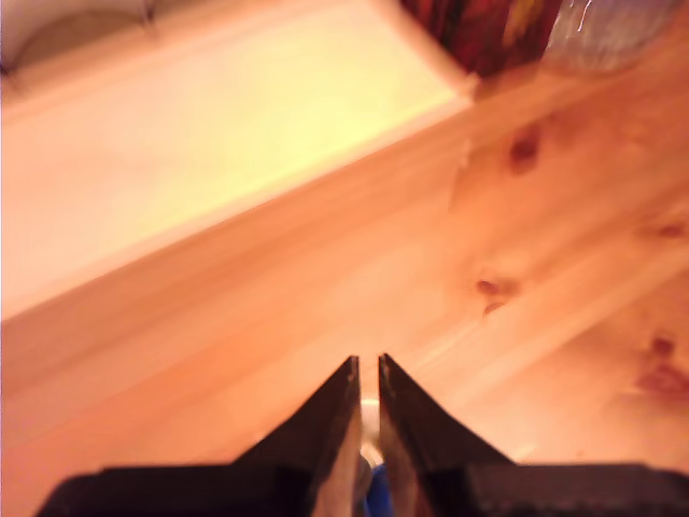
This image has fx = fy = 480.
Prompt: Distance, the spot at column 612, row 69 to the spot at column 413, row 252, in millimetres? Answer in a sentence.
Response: The real-world distance between the spot at column 612, row 69 and the spot at column 413, row 252 is approximately 305 mm.

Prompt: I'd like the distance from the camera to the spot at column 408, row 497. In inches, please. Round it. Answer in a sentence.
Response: The spot at column 408, row 497 is at a depth of 3 in.

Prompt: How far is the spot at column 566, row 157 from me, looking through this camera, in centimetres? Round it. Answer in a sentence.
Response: The spot at column 566, row 157 lies at roughly 45 cm from the camera.

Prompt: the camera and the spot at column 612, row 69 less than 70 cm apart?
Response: Yes

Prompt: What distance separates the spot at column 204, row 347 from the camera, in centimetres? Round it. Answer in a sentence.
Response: The spot at column 204, row 347 lies at roughly 37 cm from the camera.

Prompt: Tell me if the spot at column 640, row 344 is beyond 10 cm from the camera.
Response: Yes

